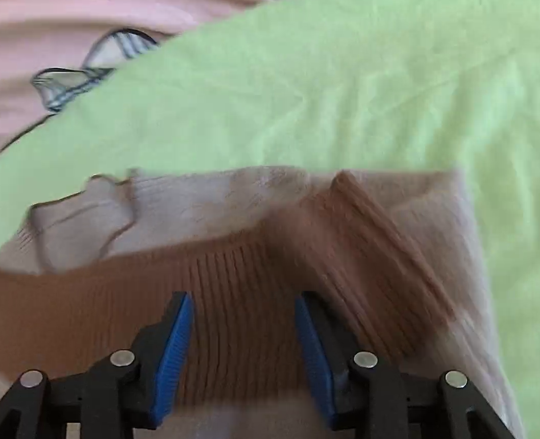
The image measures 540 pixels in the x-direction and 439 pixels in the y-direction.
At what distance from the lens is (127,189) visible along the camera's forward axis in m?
0.199

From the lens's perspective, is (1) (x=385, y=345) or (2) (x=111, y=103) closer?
(1) (x=385, y=345)

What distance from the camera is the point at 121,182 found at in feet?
0.689

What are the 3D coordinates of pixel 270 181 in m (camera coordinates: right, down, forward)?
(0.000, -0.021, 0.171)

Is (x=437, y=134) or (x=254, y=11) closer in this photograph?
(x=437, y=134)

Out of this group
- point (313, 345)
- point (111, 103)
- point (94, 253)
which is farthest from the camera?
point (111, 103)

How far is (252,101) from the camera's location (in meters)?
0.217

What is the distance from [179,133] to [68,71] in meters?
0.225

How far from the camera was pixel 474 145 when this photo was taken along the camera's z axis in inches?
5.52

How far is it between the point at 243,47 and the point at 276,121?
9.6cm

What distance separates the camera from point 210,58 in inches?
9.96

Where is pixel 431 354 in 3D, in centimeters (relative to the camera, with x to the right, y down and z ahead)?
(5.3, 4.3, 8.6)

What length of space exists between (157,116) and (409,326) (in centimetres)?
24.6

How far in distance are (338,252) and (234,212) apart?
0.257 ft

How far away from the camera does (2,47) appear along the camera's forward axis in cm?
24.4

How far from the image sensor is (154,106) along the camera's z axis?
0.843 ft

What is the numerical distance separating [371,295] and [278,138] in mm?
127

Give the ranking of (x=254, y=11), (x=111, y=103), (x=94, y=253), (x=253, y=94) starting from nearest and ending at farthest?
(x=94, y=253)
(x=253, y=94)
(x=254, y=11)
(x=111, y=103)

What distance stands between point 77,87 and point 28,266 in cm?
24.8

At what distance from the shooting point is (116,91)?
29.0cm

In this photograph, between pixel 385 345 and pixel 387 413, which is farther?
pixel 385 345

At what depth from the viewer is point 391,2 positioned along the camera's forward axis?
205 millimetres

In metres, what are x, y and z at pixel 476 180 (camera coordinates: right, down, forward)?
(0.106, -0.019, 0.133)
